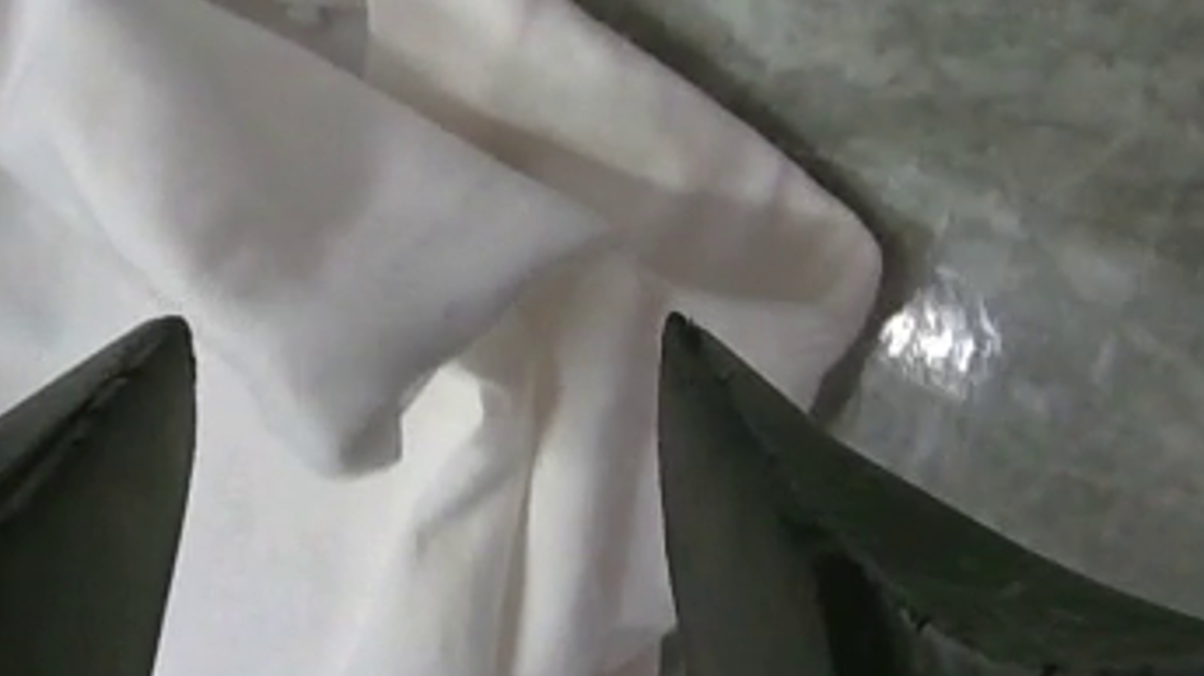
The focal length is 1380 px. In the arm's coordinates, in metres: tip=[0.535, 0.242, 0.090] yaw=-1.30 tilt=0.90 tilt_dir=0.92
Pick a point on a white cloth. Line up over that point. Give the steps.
White cloth: pixel (64, 57)
Where the gripper would land: (617, 274)
Gap right in the image ≈ -0.073 m
Gap up in the image ≈ 0.026 m
Image right, in the arm's axes = (cos(yaw), sin(yaw)) = (cos(-1.30), sin(-1.30)) = (0.267, -0.964)
Image up, in the arm's axes = (-sin(yaw), cos(yaw)) = (0.964, 0.267)
Move = gap right × image right + gap up × image up = -0.073 × (0.267, -0.964) + 0.026 × (0.964, 0.267) = (0.006, 0.077) m
Target = tip + move = (0.535, 0.242) + (0.006, 0.077) = (0.541, 0.319) m
Length of the move = √(0.006² + 0.077²) = 0.077 m
Lined up to begin with (within 0.02 m)? 0.077 ≥ 0.02, so no
